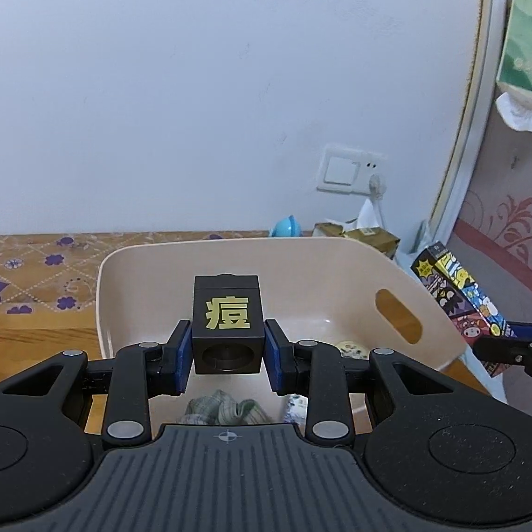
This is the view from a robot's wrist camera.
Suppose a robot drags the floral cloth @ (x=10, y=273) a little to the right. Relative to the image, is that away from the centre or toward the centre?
Toward the centre.
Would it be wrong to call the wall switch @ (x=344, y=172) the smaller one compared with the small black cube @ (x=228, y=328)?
Yes.
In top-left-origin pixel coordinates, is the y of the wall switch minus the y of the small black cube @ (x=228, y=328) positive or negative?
Negative.
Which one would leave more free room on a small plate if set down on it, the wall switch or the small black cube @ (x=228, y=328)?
The small black cube.
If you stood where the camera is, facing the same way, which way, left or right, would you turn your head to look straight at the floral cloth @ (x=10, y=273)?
Left.
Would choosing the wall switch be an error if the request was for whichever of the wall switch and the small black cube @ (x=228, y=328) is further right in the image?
No.
